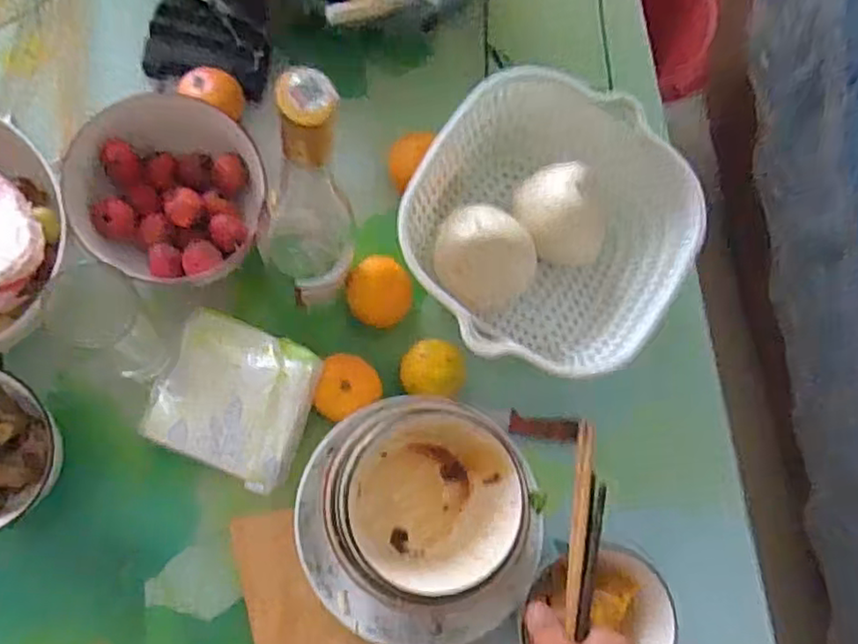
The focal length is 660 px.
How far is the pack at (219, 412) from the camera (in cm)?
53.7
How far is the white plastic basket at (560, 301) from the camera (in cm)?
56.9
